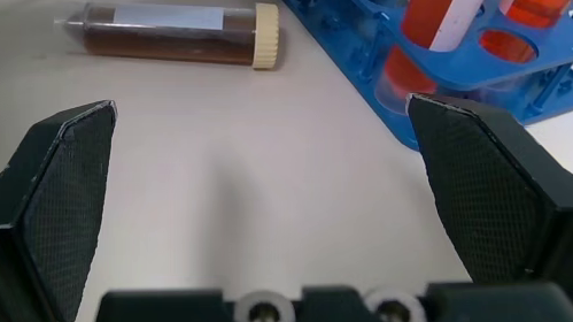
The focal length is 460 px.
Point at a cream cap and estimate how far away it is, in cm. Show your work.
Location: (265, 37)
Edges: (265, 70), (269, 4)
Apparent size = sqrt((269 - 265)**2 + (70 - 4)**2) = 66 px
Real size ~ 3.4 cm
Depth = focal length * real size / apparent size = 460 * 3.4 / 66 = 23.7 cm
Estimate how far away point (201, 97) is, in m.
0.22
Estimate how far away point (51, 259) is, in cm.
6.8
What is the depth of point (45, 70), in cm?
22.5
